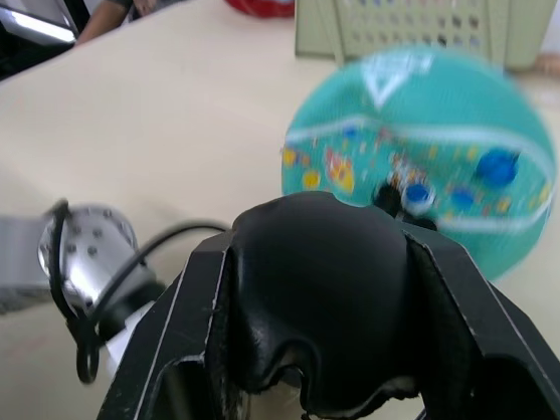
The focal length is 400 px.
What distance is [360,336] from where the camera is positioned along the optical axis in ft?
0.205

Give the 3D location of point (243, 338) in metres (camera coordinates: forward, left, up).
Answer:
(0.064, 0.006, -0.021)

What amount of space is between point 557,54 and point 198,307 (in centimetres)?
56.6

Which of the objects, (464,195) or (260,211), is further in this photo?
(464,195)

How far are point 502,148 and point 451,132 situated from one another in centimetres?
2.7

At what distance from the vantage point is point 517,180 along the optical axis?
20.6cm

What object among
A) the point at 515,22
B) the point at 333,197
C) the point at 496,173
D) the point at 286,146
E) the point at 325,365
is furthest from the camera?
the point at 515,22

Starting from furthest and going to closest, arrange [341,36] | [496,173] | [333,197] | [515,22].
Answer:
[341,36], [515,22], [496,173], [333,197]

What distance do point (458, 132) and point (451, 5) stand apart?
1.076ft

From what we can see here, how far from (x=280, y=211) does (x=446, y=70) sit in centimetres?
18.6

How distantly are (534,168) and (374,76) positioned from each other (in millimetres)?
102

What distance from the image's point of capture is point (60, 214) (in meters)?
0.252

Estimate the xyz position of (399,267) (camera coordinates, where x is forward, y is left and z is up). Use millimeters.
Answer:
(70, -21, -10)

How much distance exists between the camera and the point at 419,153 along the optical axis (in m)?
0.208

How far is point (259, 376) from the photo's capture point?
62mm

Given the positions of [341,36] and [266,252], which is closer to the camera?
[266,252]

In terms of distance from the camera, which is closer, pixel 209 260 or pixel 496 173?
pixel 209 260

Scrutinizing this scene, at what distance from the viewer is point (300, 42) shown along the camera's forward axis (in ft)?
1.830

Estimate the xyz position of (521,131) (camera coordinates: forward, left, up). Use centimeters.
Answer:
(20.5, -12.8, 4.2)

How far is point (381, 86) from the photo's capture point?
0.731 feet

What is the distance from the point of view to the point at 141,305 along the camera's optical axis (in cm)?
24.6

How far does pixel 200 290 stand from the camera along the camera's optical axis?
6.4cm
